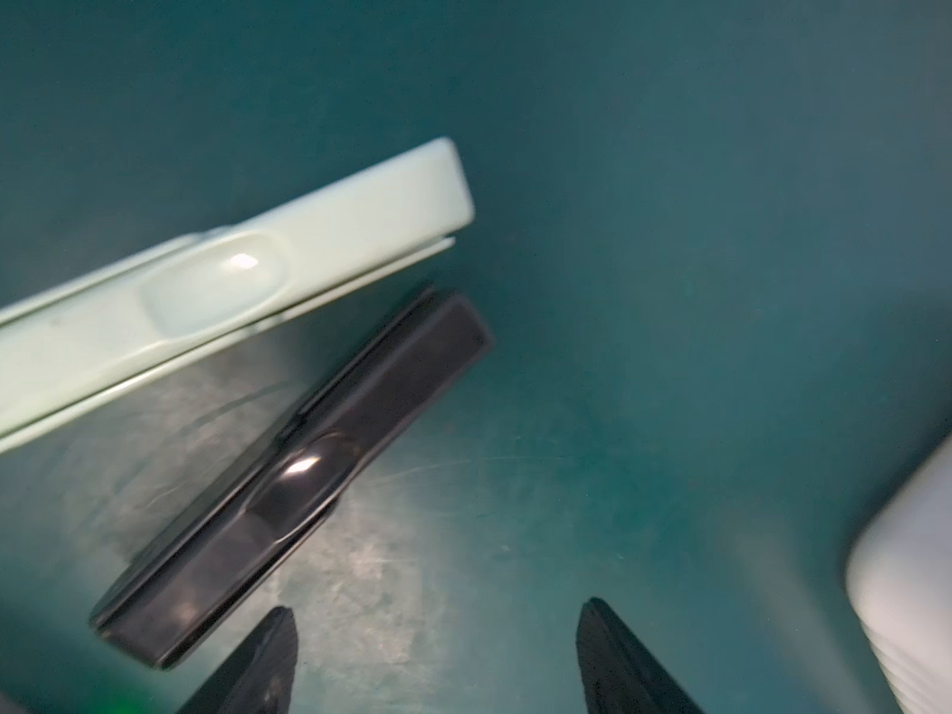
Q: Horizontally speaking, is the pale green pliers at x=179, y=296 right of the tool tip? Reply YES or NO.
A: NO
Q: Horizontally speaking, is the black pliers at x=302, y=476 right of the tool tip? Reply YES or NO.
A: NO
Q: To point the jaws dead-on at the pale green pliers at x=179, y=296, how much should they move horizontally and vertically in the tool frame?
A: 0.061 m to the left, 0.060 m up
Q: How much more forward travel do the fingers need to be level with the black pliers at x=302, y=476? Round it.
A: 1 inch
